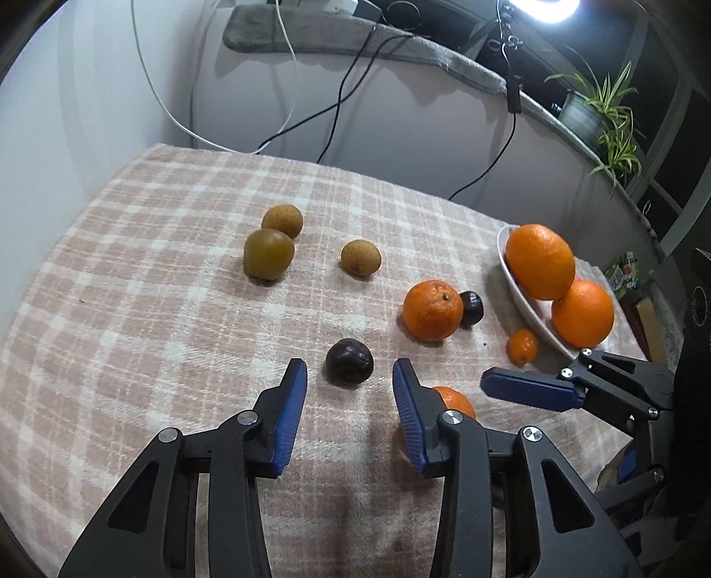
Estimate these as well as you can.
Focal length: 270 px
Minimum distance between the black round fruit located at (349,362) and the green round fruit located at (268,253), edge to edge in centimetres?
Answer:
6
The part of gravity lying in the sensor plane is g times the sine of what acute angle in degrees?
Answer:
43
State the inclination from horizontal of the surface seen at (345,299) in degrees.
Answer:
0
